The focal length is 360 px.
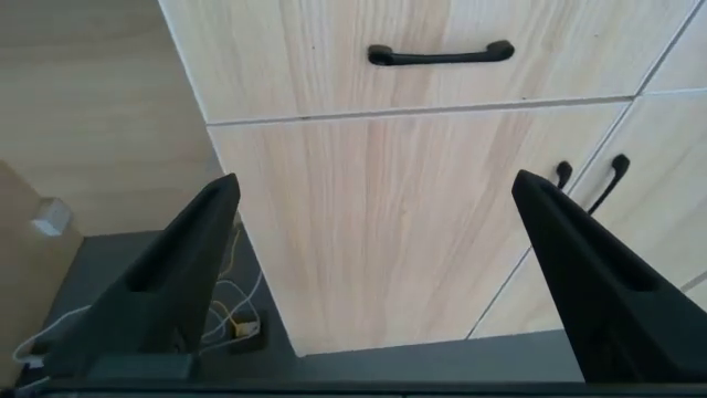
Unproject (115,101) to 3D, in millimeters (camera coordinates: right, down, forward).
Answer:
(-553, -225, 832)

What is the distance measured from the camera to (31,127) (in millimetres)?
868

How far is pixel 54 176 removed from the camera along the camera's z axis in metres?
0.987

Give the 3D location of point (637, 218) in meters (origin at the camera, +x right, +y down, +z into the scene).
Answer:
(0.363, 0.025, 0.465)

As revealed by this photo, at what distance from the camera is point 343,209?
37.4 centimetres

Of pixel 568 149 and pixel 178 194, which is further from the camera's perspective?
pixel 178 194

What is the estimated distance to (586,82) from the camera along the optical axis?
28.1 centimetres

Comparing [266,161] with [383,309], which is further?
[383,309]

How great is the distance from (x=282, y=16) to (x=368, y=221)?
0.760 feet

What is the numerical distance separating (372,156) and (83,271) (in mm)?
1200

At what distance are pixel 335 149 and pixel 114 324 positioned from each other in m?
0.250

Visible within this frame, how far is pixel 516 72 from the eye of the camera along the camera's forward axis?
10.44 inches

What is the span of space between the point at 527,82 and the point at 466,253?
26.0 centimetres

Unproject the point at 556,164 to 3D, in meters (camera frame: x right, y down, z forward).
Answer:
(0.198, -0.034, 0.357)

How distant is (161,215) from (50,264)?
32.5 centimetres

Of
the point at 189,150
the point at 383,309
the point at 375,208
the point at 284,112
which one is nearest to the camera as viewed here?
the point at 284,112

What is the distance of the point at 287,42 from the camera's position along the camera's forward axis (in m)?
0.228

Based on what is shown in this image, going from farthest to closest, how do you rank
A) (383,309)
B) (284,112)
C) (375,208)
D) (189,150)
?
(189,150) > (383,309) > (375,208) > (284,112)

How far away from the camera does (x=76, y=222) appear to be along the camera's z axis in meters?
1.141

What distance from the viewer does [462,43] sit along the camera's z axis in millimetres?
242

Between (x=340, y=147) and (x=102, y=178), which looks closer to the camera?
(x=340, y=147)

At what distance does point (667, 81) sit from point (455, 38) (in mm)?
191

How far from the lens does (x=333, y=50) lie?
0.235 metres
